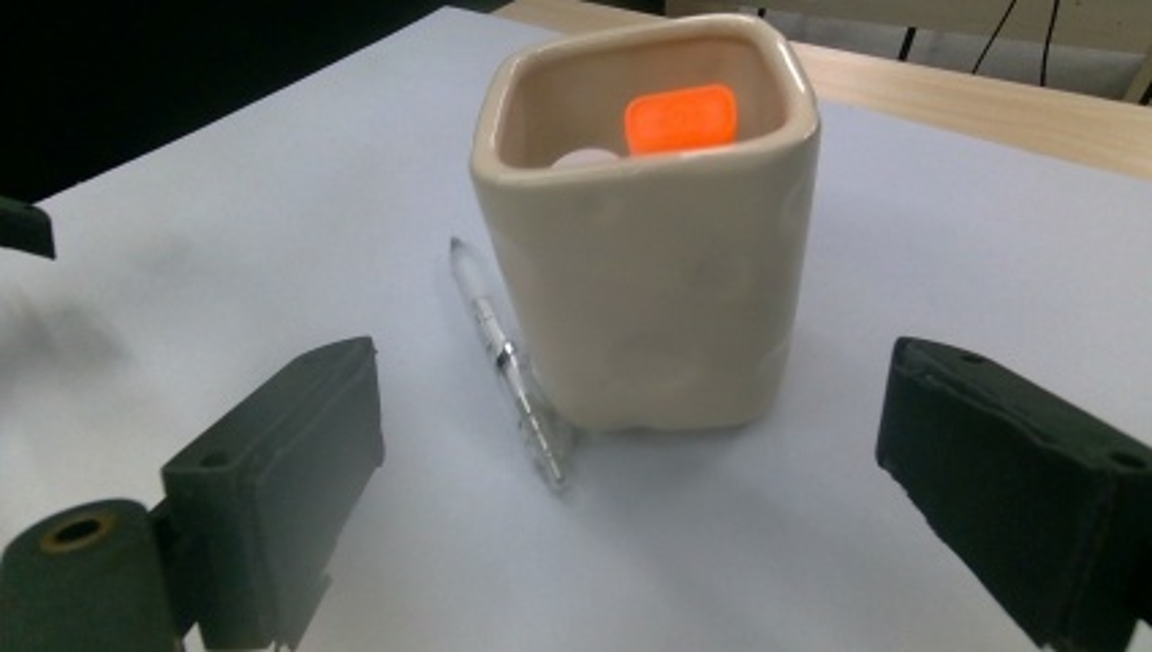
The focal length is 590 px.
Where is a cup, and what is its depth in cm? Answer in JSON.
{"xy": [650, 243], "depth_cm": 13.7}
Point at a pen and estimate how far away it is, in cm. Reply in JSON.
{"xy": [544, 430], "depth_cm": 20.8}
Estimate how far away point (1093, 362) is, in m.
0.194
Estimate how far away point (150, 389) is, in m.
0.262
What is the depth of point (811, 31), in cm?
179.2
